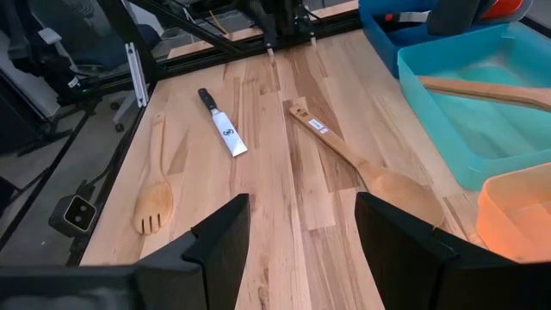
Prompt: what correction lines the end effector up with the pale wooden spatula located at column 532, row 98? horizontal and vertical
Response: 11.3 in to the right and 0.2 in up

Prompt: What's the camera depth reading for the wooden spoon located at column 389, row 185?
Response: 13.9 in

Prompt: how far do the fingers have to go forward to get to the pale wooden spatula located at column 532, row 98
Response: 9.3 in

Prompt: In which lateral direction, left or right, does the wooden spoon located at column 389, row 185 sit relative to the gripper?
Response: right

